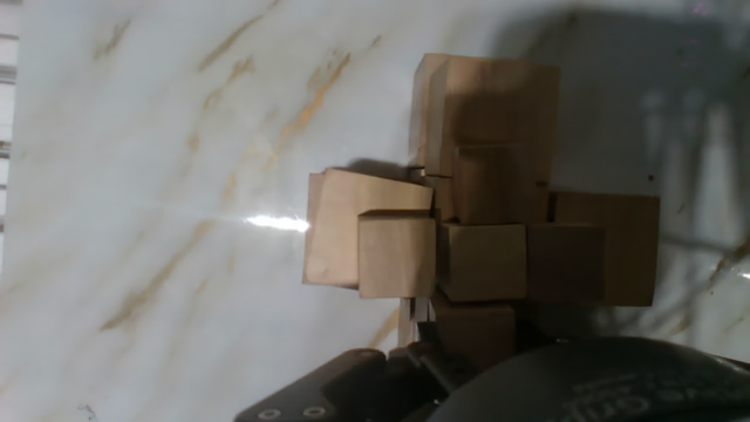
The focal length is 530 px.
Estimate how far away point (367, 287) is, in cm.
21.4
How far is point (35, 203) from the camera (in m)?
0.324
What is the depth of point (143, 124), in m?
0.324
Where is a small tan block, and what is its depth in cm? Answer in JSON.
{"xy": [396, 236], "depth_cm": 20.7}
